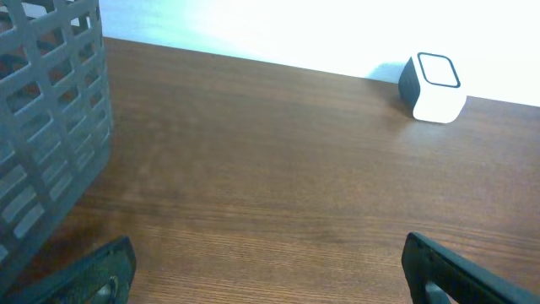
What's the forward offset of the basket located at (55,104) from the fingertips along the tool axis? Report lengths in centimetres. 13.3 cm or so.
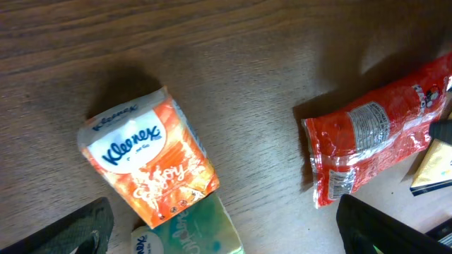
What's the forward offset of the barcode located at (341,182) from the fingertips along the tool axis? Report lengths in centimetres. 9.6 cm or so.
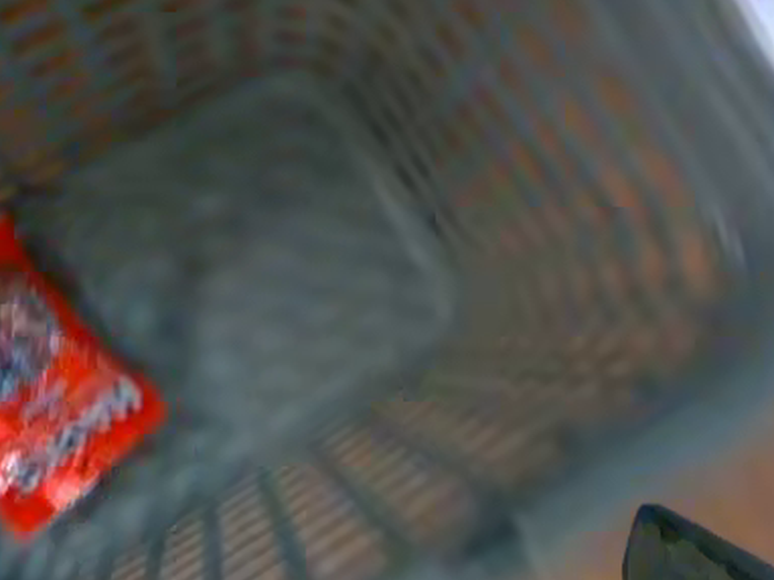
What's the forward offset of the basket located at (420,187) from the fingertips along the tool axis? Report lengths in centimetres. 34.2 cm or so.
